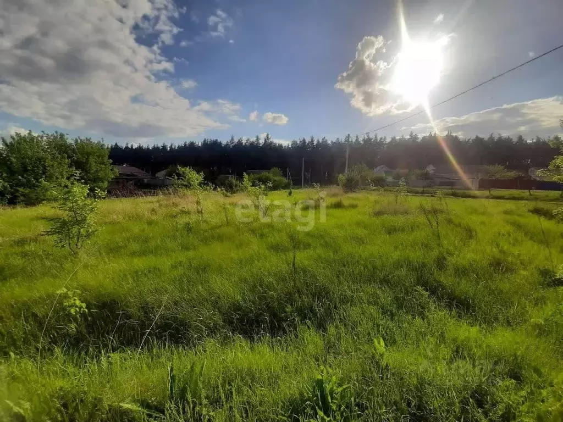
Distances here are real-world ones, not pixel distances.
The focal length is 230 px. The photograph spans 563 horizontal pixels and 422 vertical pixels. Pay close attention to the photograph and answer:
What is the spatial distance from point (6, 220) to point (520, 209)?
19.9 m

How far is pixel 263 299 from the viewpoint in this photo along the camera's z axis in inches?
136

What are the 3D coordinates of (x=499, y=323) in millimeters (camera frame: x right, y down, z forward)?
(2766, 1433, 2949)

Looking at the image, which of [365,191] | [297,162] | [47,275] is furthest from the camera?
[297,162]

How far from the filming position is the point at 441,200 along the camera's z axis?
9.25 metres

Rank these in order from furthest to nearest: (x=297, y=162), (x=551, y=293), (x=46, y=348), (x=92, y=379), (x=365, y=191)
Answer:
(x=297, y=162), (x=365, y=191), (x=551, y=293), (x=46, y=348), (x=92, y=379)

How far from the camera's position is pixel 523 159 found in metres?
61.8

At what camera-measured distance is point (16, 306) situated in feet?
10.6

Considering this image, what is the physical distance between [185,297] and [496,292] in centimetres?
458

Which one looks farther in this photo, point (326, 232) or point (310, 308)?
point (326, 232)

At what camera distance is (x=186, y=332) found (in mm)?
3010

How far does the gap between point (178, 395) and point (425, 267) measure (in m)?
4.06

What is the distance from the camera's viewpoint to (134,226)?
6961 millimetres

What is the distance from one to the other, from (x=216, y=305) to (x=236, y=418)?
1.70m

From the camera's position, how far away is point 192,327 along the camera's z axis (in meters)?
3.04

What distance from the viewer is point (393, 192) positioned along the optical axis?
1467 centimetres

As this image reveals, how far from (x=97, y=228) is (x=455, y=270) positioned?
7256 millimetres

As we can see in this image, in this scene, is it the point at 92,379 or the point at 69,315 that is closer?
the point at 92,379

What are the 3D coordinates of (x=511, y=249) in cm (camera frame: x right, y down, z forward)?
(471, 78, 477)

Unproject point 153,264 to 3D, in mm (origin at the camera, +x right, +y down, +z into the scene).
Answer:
(-2354, 983, 4262)

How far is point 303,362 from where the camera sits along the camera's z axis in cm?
231

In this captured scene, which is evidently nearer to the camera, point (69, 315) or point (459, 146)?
point (69, 315)

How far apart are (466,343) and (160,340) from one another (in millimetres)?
3561
